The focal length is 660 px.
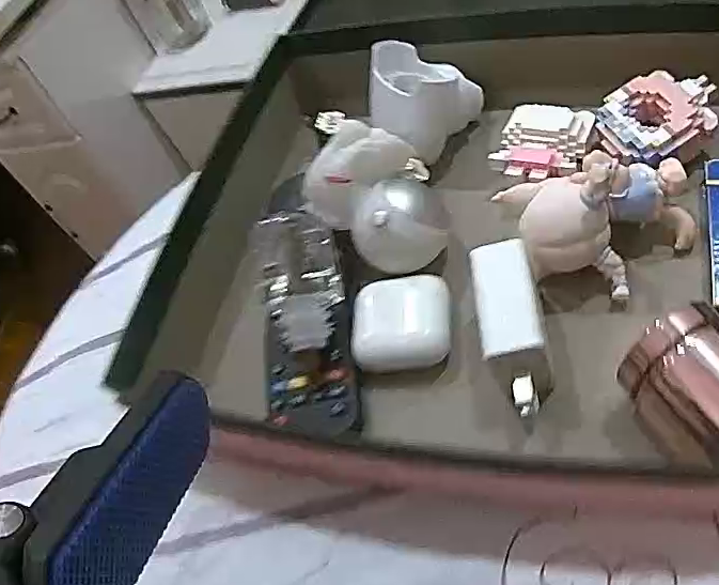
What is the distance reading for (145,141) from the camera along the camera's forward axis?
1.168m

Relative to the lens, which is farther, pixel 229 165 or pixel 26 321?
pixel 26 321

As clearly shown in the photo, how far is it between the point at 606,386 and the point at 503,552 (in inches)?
3.07

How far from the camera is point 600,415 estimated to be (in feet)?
0.802

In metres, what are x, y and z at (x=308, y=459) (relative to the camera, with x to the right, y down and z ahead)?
(-0.021, 0.064, 0.249)

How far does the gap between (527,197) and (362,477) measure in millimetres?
131

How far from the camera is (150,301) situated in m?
0.303

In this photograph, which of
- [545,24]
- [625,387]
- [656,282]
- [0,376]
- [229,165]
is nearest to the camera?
[625,387]

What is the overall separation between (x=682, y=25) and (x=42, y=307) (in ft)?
5.456

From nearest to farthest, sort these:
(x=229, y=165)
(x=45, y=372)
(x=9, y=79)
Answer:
1. (x=229, y=165)
2. (x=45, y=372)
3. (x=9, y=79)

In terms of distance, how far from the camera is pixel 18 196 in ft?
6.015

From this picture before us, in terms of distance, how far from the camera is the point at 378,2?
103.1cm

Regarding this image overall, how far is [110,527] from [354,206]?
0.223 meters

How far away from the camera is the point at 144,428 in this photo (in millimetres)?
99

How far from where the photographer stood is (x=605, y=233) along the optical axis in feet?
0.836

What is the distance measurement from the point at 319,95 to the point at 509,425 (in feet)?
0.795

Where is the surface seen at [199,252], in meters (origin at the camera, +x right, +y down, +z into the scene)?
(-0.082, -0.018, 0.331)

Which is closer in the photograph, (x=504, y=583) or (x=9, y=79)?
(x=504, y=583)

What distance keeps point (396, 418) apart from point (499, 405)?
1.74 inches

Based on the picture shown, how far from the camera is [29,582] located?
71 millimetres

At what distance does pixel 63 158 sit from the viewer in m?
1.084

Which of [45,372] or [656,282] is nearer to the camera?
[656,282]

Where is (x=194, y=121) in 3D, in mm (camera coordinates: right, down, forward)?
(-303, -295, 1135)
